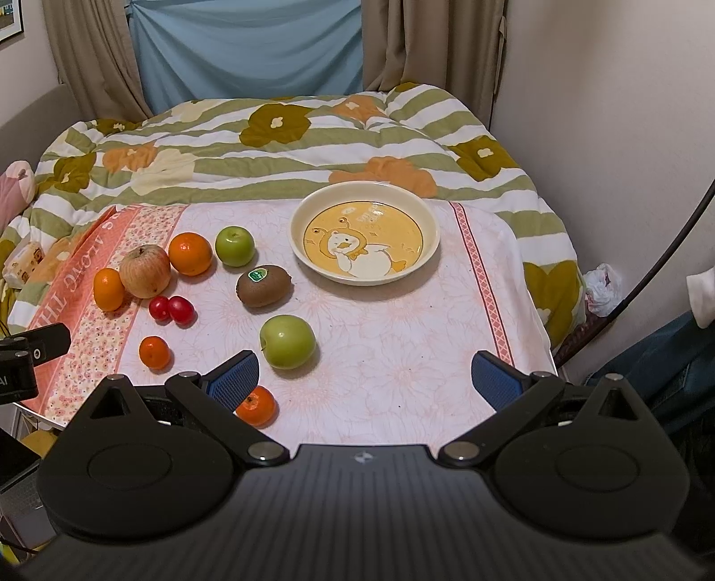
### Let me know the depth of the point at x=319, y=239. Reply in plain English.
The distance between the lens and the point at x=319, y=239 is 45.3 cm.

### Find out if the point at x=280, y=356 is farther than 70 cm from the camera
No

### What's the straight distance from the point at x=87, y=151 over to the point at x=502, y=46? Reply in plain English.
As the crow flies, the point at x=87, y=151 to the point at x=502, y=46 is 181.2 cm.

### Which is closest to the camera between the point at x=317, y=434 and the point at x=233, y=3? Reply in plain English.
Between the point at x=233, y=3 and the point at x=317, y=434, the nearer to the camera turns out to be the point at x=317, y=434.

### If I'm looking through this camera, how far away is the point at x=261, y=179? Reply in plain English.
In camera coordinates, the point at x=261, y=179 has a depth of 86.5 cm.

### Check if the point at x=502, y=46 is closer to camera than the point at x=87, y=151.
No

